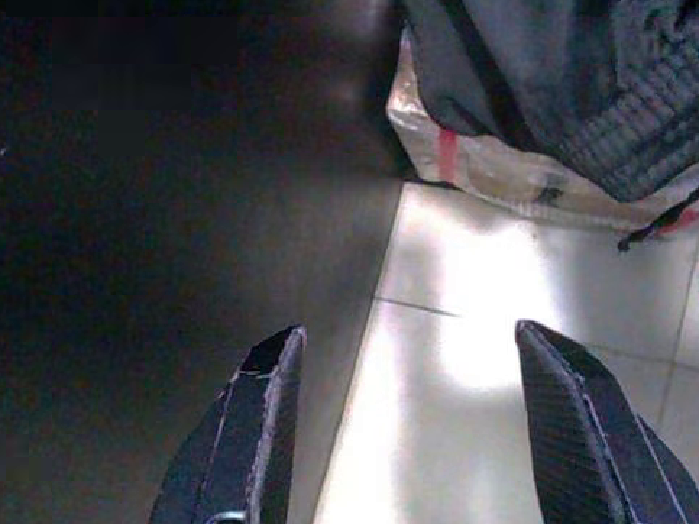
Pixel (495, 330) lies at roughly 67.1 cm from the camera.
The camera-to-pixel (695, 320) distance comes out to 62.9 cm.
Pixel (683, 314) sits 63.2 cm from the camera.
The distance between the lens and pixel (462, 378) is 67.3 cm.
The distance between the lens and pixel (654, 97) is 18.6 cm.
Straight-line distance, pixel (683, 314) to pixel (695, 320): 1.3 cm.
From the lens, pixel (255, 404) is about 8.4 cm away.
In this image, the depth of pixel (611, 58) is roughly 18.8 cm.
